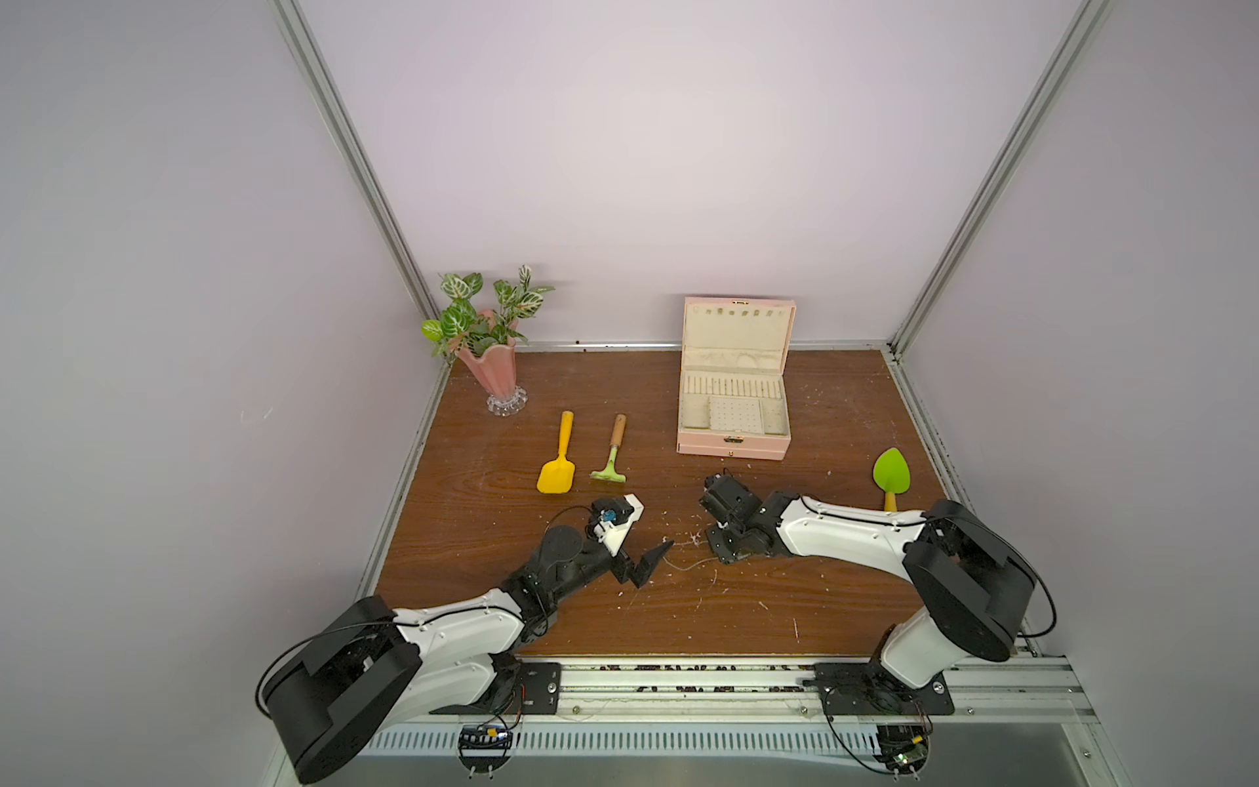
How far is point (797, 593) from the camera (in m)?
0.85
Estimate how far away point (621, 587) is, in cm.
85.5
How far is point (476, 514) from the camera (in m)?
0.95
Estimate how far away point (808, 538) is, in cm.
59.4
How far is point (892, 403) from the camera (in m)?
1.14
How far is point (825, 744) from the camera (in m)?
0.71
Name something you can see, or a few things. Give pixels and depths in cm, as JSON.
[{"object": "pink jewelry box", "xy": [735, 397], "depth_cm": 104.9}, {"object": "plant in pink vase", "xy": [487, 340], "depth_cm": 96.6}]
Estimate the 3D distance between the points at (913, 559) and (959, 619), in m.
0.07
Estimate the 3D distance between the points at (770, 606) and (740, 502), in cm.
25.9
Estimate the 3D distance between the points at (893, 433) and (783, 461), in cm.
27.4
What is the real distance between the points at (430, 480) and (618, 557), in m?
0.51
